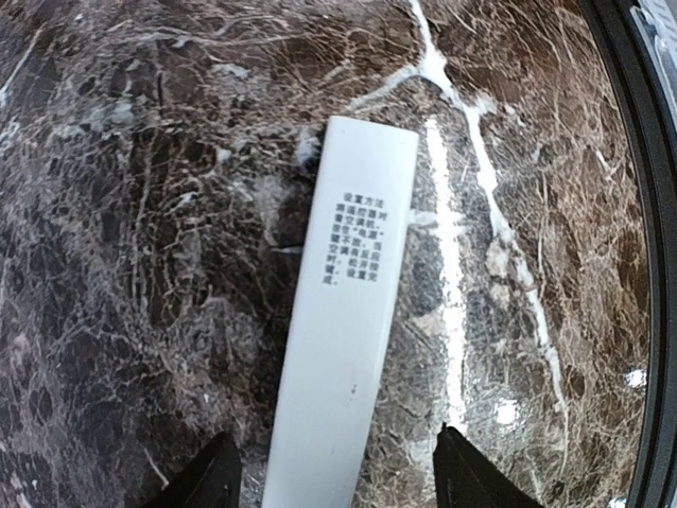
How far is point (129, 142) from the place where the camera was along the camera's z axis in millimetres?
125

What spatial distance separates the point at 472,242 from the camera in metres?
0.133

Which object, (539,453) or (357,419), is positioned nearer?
(357,419)

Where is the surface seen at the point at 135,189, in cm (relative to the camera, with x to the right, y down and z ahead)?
(-7.8, -2.5, 12.4)

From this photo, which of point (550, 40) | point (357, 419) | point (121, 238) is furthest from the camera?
point (550, 40)

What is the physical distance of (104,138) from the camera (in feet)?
0.408

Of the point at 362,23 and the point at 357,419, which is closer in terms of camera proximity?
the point at 357,419

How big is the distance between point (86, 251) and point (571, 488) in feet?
0.807

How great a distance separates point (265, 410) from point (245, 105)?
115mm

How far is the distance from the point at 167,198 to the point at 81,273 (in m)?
0.048

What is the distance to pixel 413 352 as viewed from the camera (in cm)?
12.8

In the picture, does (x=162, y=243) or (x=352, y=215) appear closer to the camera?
(x=352, y=215)

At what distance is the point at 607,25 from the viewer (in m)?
0.153

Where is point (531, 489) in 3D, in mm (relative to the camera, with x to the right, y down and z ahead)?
(90, 108, 128)

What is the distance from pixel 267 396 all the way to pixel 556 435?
128 mm

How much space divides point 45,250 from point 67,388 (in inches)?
2.31

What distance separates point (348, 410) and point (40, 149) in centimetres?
16.7

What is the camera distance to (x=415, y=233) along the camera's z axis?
0.131 meters

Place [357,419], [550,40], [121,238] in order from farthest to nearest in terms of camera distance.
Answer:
[550,40], [121,238], [357,419]

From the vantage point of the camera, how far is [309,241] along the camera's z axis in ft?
0.338

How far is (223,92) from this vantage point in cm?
13.0

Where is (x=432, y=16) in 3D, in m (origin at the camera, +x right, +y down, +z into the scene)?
(0.044, -0.110, 0.141)

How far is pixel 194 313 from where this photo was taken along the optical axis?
123 millimetres
